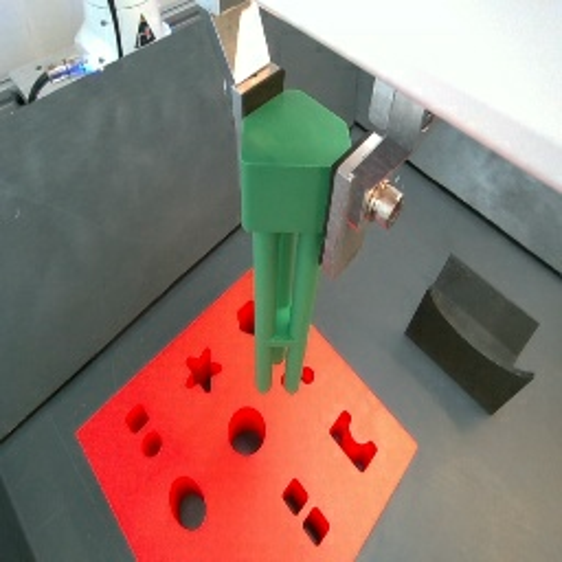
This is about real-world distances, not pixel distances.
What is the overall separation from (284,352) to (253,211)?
0.123 m

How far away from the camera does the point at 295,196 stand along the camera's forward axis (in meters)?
0.129

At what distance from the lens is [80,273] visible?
38.4cm

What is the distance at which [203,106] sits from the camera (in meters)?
0.460

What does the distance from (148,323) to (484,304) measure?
1.411 ft

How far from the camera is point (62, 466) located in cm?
34.6

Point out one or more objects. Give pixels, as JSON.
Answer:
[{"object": "red block", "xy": [242, 451]}]

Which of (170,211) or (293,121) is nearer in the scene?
(293,121)

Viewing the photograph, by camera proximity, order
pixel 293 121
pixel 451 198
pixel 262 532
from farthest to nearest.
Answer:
pixel 451 198 → pixel 262 532 → pixel 293 121

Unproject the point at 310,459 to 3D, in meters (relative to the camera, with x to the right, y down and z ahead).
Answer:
(0.033, 0.122, 0.315)

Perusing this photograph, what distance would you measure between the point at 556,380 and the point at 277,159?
1.560 ft

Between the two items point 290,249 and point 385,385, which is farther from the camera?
point 385,385

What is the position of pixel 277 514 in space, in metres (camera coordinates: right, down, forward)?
(0.003, 0.149, 0.293)

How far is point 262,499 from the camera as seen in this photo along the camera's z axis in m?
0.298

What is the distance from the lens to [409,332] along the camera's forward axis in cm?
43.4

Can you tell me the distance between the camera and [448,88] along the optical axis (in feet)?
0.218

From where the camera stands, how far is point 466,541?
33.6 cm

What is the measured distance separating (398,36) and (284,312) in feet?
0.482
